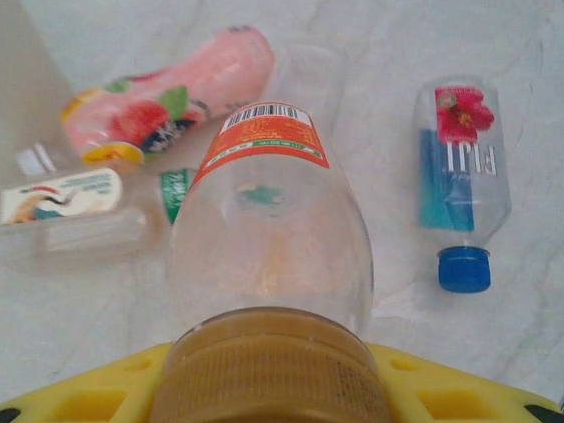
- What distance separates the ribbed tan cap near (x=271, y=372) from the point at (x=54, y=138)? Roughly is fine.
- 29 cm
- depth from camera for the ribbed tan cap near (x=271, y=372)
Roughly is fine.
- 6 cm
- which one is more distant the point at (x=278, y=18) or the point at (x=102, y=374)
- the point at (x=278, y=18)
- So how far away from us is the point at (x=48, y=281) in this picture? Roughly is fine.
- 28 cm
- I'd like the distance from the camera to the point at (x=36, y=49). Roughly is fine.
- 29 cm
